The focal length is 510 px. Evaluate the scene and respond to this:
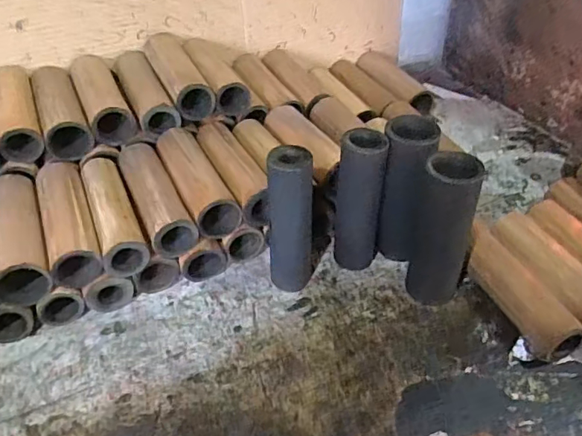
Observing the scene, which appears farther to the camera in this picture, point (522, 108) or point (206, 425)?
point (522, 108)

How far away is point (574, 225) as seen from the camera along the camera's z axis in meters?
0.608

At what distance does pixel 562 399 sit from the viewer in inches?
19.43

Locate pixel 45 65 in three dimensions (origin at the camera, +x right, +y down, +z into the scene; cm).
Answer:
(-35.8, -22.2, 73.8)

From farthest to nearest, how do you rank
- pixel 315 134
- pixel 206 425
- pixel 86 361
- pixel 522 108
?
pixel 522 108 > pixel 315 134 > pixel 86 361 > pixel 206 425

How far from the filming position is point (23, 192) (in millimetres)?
614

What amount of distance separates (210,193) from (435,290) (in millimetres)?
280

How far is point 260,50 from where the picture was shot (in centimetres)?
87.8

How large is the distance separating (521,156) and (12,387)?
746 mm

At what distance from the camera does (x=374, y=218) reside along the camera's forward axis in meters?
0.575

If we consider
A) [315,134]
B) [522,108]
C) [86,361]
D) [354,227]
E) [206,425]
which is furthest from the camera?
[522,108]

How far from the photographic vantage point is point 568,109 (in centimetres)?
79.1

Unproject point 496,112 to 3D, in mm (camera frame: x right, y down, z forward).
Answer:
(350, -180, 864)

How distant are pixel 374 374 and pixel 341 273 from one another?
0.143 m

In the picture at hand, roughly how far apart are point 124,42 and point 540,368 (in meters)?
0.703

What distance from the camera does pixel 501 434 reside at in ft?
1.519

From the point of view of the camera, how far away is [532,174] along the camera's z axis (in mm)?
759

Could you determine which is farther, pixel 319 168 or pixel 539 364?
pixel 319 168

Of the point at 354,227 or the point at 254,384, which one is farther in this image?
the point at 354,227

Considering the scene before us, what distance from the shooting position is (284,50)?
35.14 inches

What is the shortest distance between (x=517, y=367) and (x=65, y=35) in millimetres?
725

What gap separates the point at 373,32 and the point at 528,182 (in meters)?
0.405

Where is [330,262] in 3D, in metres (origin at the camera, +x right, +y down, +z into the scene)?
(0.050, 0.056, 0.638)
